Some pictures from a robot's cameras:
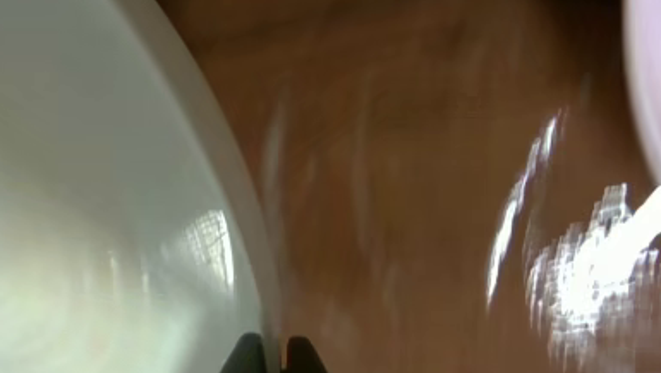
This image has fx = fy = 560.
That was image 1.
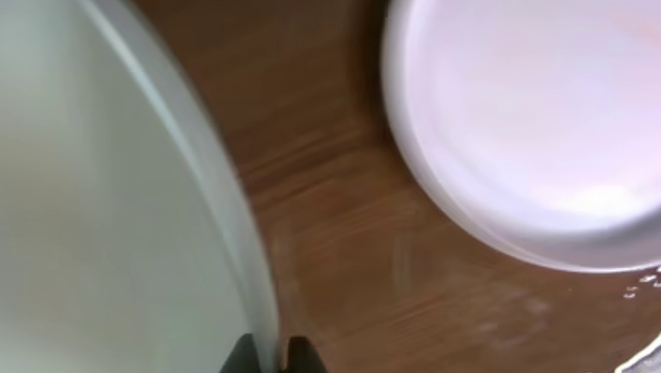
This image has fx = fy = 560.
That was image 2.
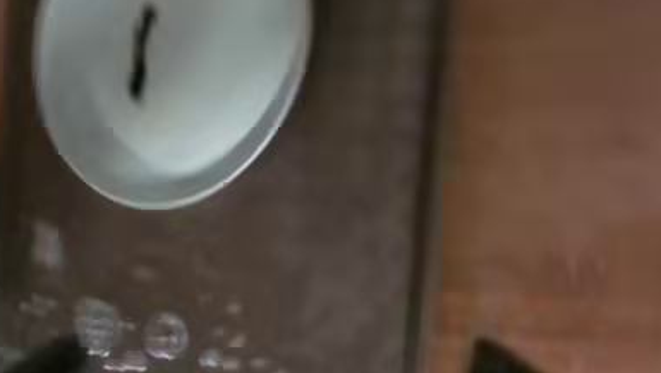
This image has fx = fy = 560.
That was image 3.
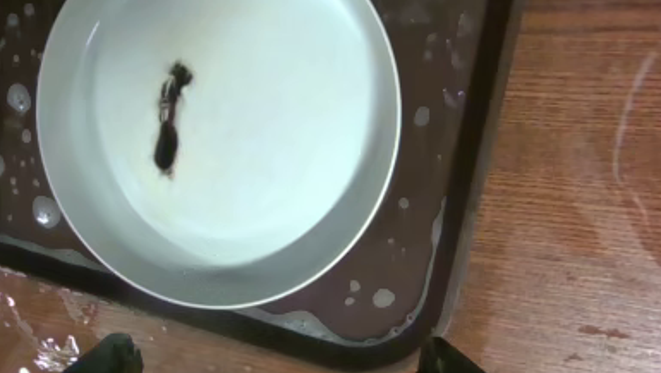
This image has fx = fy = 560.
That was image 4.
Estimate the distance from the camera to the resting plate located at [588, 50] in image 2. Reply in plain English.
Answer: That's 27.3 cm.
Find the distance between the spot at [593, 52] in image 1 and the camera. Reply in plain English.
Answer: About 12.7 cm.
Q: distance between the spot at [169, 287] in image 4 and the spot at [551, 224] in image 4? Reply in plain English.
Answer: Roughly 18.3 cm.
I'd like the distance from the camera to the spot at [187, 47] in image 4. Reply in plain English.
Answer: It's roughly 27.5 cm from the lens.
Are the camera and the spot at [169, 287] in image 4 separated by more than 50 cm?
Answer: No
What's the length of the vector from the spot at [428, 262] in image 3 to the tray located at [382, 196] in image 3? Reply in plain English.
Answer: Just about 3.7 cm.
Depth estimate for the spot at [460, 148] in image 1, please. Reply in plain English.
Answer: Estimated at 13.8 cm.
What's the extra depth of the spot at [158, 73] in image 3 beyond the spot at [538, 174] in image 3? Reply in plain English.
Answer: Depth difference is 7.2 cm.
